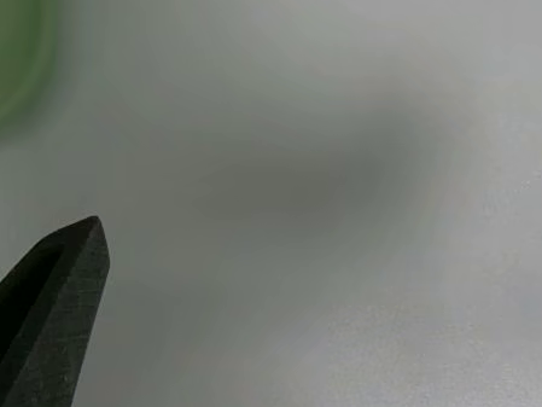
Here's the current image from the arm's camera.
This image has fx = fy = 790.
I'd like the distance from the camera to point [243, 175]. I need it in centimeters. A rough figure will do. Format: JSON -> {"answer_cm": 24}
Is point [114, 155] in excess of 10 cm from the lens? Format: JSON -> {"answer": true}
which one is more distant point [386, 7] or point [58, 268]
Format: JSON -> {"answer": "point [386, 7]"}
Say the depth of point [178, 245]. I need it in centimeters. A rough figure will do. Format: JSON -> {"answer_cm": 24}
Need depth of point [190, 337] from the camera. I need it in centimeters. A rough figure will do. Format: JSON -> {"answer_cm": 24}
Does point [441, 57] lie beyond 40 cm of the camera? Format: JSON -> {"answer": false}
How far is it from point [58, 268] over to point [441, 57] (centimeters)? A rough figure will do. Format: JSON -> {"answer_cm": 16}
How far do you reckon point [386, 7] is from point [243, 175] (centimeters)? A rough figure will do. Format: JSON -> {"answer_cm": 7}
